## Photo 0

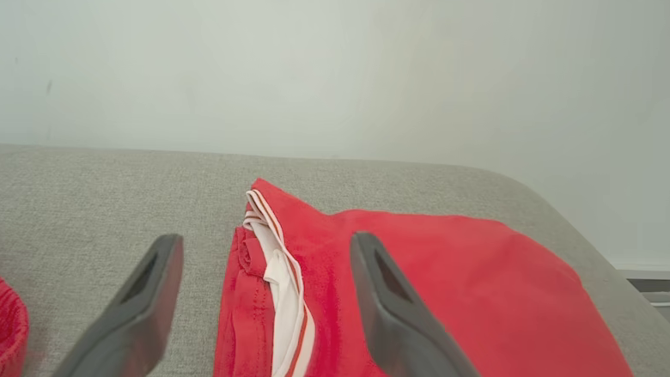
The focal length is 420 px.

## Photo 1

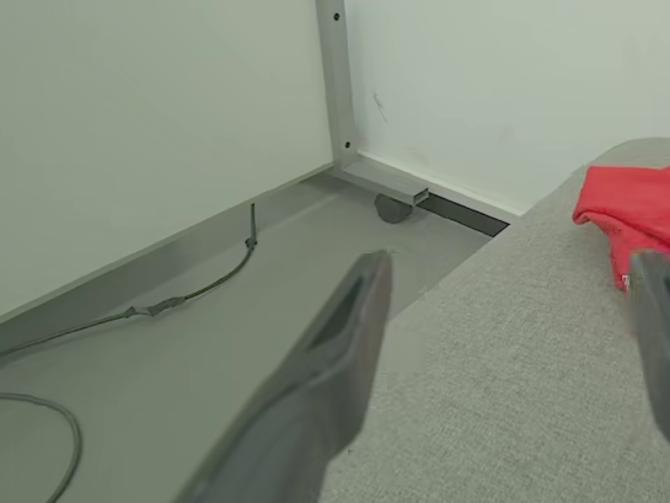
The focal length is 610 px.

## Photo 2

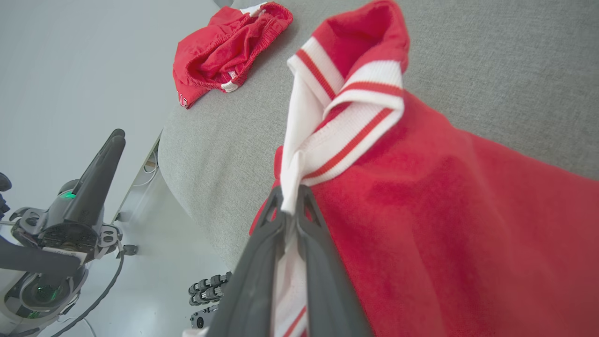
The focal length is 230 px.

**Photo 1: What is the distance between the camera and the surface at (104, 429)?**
Roughly 71.9 cm

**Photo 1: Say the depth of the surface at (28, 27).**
Roughly 68.2 cm

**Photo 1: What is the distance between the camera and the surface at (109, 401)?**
Roughly 75.3 cm

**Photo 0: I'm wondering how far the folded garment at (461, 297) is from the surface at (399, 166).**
Roughly 22.7 cm

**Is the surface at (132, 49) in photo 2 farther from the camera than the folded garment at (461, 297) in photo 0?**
Yes

